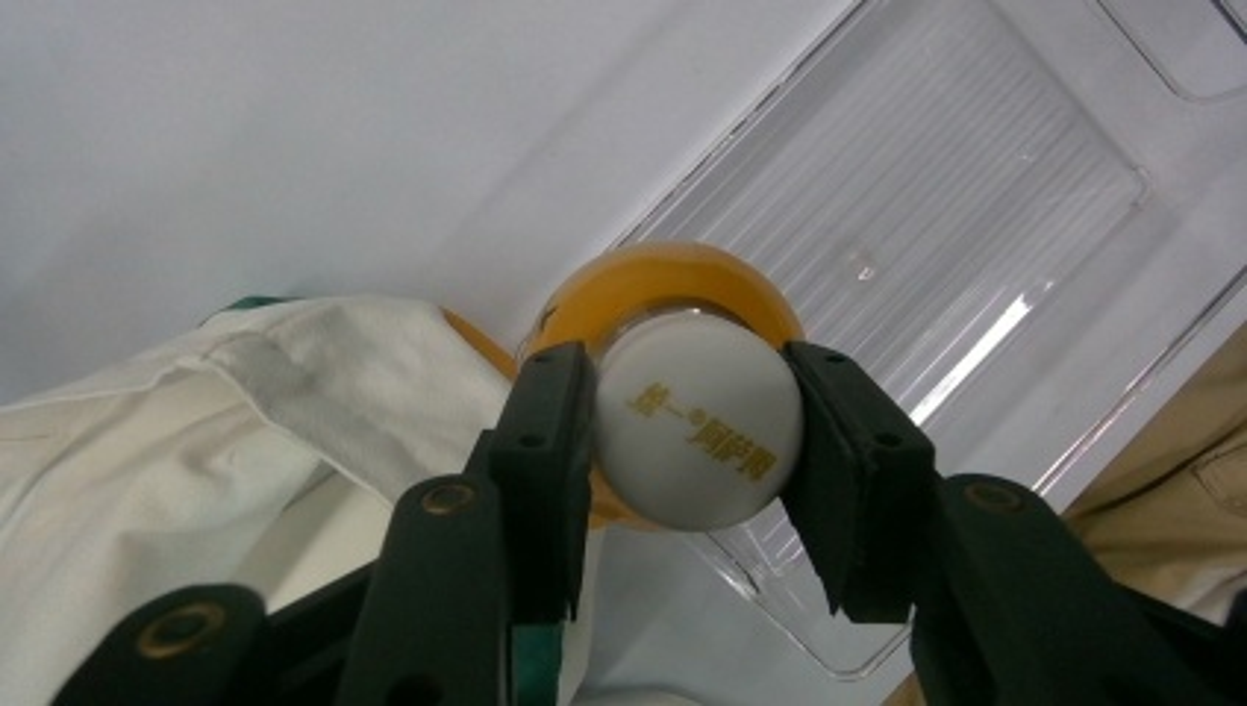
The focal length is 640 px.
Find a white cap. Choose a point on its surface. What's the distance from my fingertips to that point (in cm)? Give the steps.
Where the fingertips would meet: pixel (681, 389), depth: about 11.2 cm
White cap: pixel (698, 425), depth: about 9.0 cm
Ahead = object depth - fingertip depth = 9.0 - 11.2 = -2.2 cm
Right of the fingertips: about 0.0 cm
Down from the fingertips: about 0.4 cm
Straight-line distance = sqrt(ahead^2 + right^2 + down^2) = sqrt((-2.2)^2 + 0.0^2 + 0.4^2) = 2.2 cm
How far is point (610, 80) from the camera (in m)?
0.259
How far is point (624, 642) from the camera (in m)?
0.275
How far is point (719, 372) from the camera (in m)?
0.090
